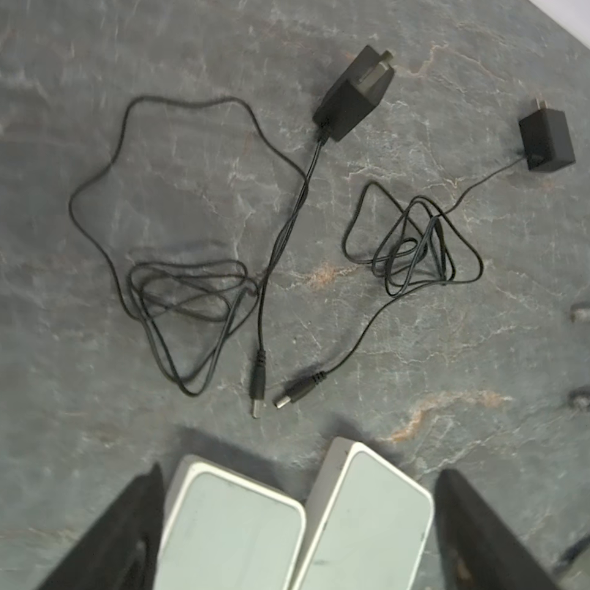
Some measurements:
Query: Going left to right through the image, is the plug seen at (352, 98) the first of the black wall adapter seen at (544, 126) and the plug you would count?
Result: yes
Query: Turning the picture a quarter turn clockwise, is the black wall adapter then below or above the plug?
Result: below
